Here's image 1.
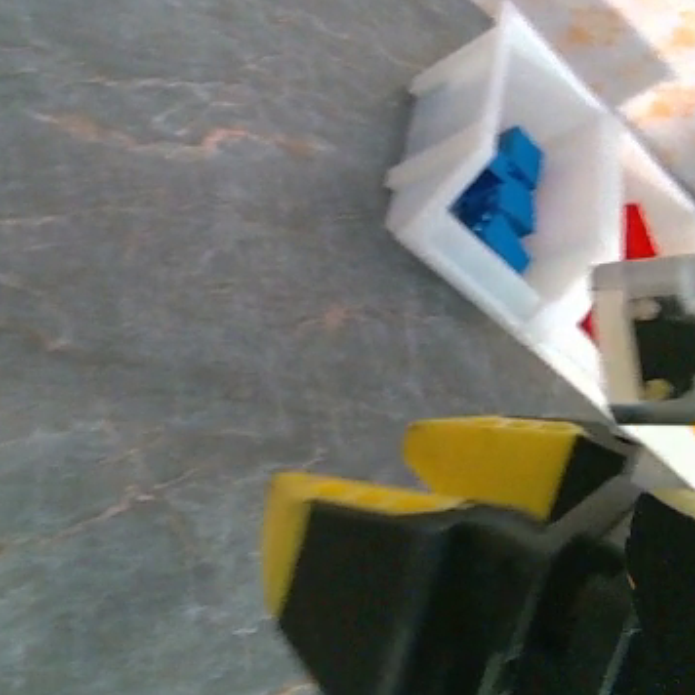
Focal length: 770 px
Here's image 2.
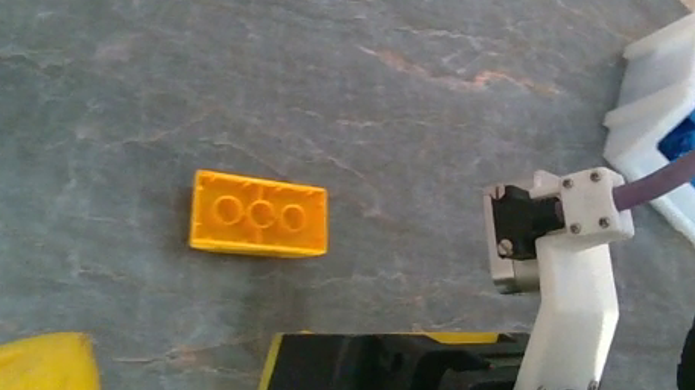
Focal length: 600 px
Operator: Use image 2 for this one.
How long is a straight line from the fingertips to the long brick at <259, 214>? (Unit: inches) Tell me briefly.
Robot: Roughly 7.5in.
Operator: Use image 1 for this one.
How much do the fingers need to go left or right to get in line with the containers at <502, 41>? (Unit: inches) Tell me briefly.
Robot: It's 6.1in right.
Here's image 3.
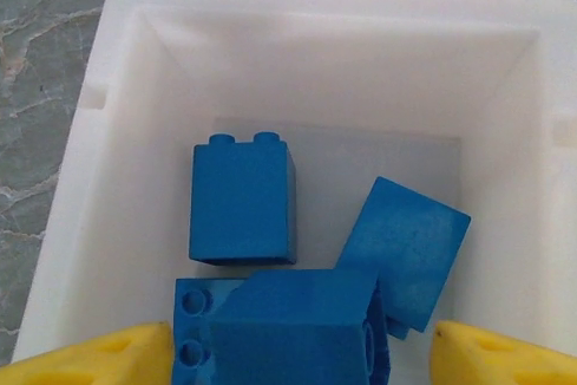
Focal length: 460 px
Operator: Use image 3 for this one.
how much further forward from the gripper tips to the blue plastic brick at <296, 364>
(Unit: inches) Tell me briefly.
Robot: 0.3in in the pointing direction.
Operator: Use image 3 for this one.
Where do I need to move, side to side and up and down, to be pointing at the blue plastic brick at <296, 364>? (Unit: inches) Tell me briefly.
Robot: 0.1in left and 0.6in down.
